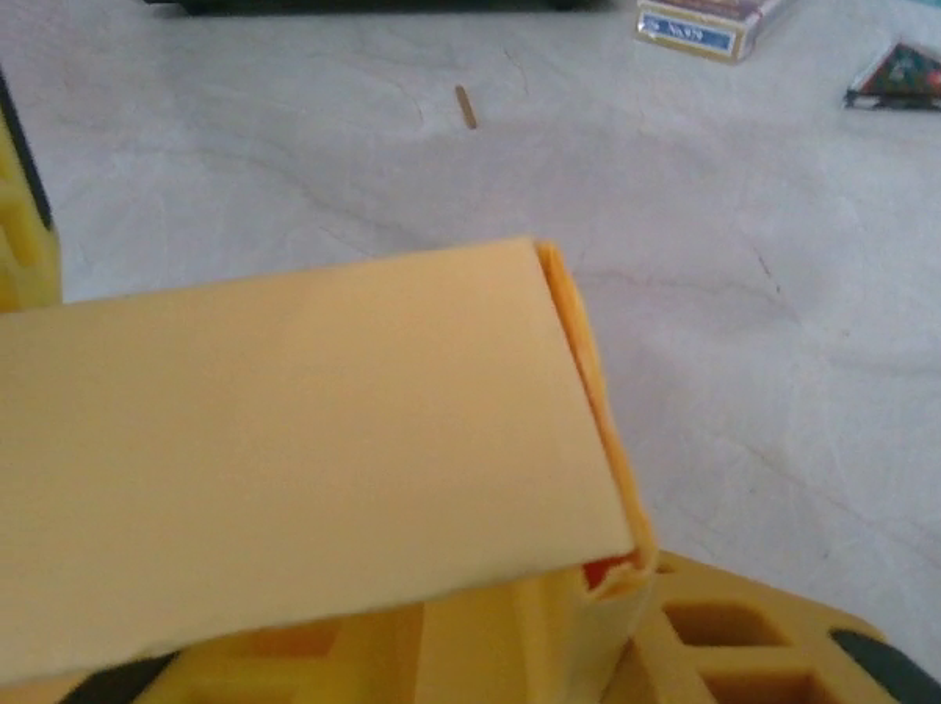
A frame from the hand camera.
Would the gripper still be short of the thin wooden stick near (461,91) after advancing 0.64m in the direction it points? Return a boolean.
false

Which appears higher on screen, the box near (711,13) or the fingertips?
In the image, the box near (711,13) appears higher than the fingertips.

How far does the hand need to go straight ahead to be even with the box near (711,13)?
Roughly 28.0cm ahead of the tips.

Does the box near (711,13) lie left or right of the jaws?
Pretty sure it's right.

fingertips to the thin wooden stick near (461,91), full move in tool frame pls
Move the gripper 1.9cm to the left, 4.9cm up and 25.4cm forward.

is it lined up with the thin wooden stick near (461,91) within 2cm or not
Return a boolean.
false

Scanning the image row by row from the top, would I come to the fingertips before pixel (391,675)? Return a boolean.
True.

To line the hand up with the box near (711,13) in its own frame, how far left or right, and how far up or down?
The in-plane displacement from the gripper axis to the box near (711,13) amounts to 10.6cm to the right and 8.5cm up.

